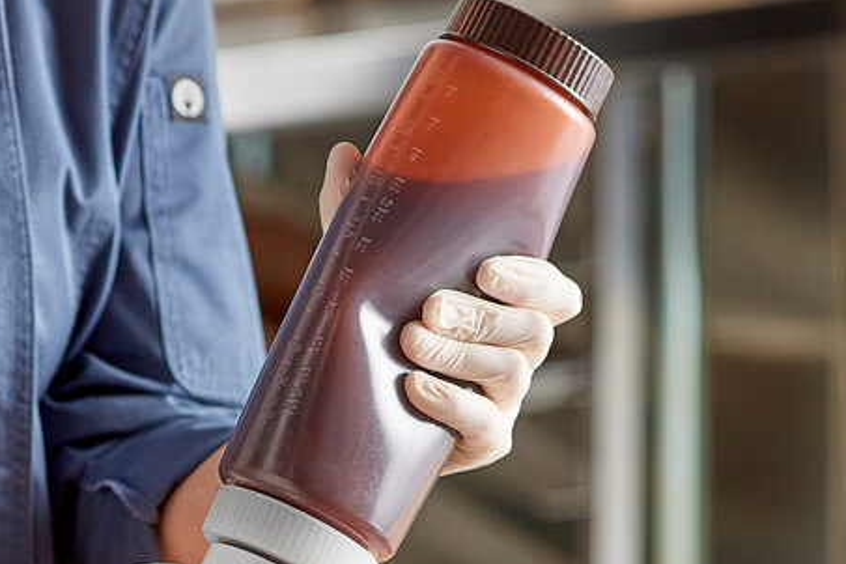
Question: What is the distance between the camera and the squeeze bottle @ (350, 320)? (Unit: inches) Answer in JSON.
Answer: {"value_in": 32.8}

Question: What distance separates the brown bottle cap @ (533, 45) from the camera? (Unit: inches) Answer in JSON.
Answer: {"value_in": 31.8}

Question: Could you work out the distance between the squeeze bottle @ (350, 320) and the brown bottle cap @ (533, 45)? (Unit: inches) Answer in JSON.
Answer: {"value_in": 4.5}

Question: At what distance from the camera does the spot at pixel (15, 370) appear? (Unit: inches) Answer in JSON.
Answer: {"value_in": 42.2}

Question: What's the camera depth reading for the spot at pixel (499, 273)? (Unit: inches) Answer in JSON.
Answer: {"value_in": 32.9}

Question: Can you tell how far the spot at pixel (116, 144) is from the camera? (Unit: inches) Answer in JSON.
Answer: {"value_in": 44.7}

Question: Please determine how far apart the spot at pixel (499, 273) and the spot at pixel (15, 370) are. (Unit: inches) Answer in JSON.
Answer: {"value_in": 12.2}

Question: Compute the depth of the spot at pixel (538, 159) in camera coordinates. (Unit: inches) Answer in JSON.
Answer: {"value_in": 32.4}

